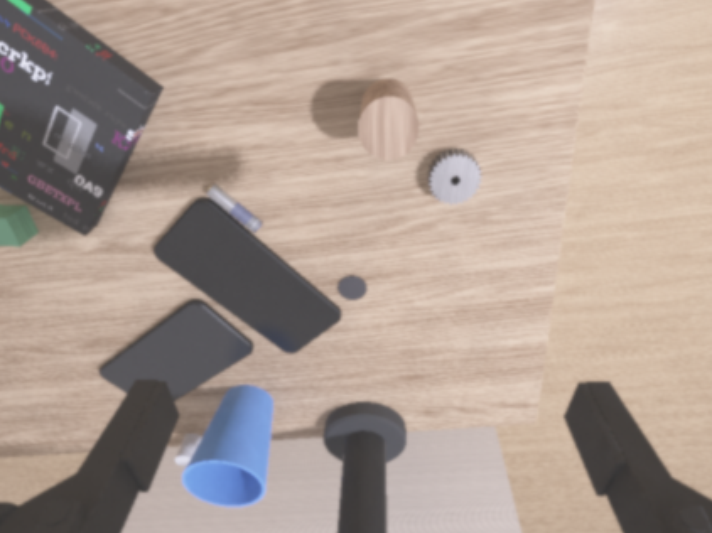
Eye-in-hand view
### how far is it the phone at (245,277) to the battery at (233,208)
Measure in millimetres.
roughly 62 millimetres

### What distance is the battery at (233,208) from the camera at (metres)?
Estimated at 0.333 metres.

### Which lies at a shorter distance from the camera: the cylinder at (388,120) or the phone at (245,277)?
The closer one is the cylinder.

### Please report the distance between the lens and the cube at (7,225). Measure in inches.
About 13.1 inches from the camera.

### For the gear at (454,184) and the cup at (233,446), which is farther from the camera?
Looks like the cup.

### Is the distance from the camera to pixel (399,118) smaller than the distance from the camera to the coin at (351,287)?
Yes.

